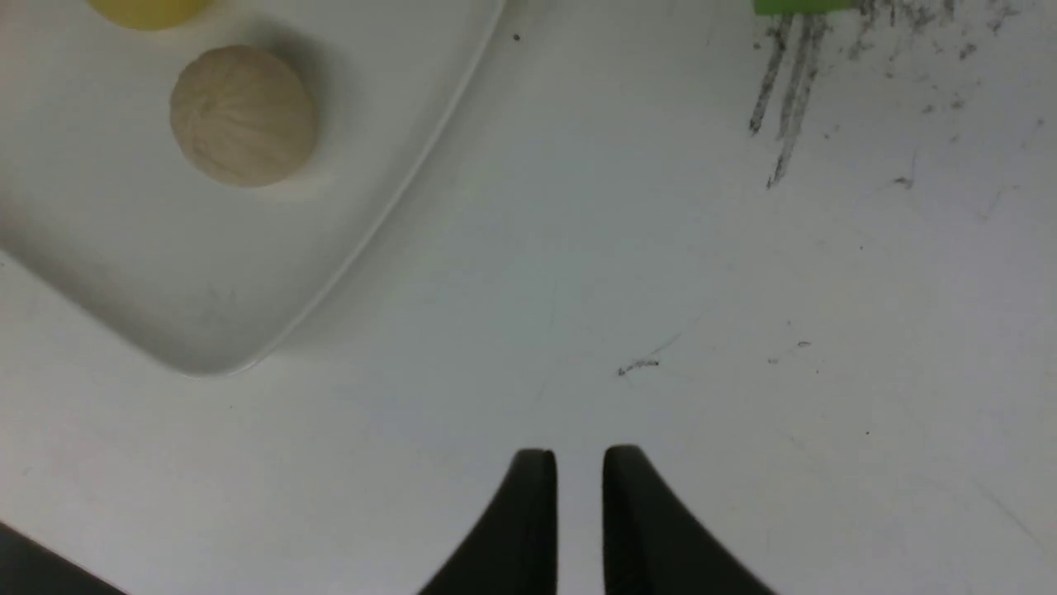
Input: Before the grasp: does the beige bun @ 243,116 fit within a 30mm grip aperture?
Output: No.
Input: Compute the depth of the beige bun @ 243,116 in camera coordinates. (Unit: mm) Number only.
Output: 272
